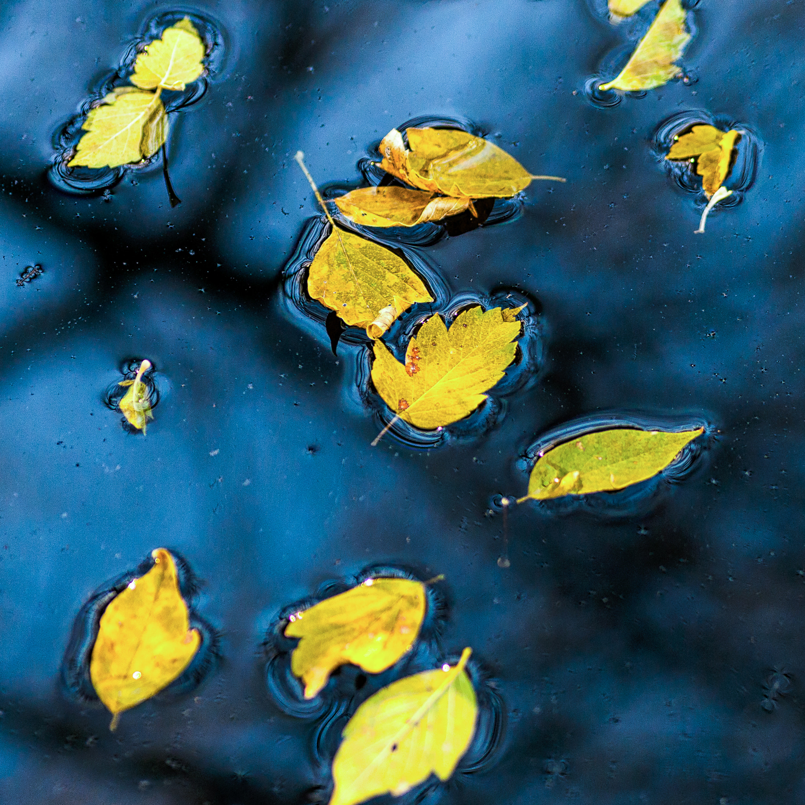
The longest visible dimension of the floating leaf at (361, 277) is 5.4 centimetres.
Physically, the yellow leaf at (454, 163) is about 5.5 centimetres in length.
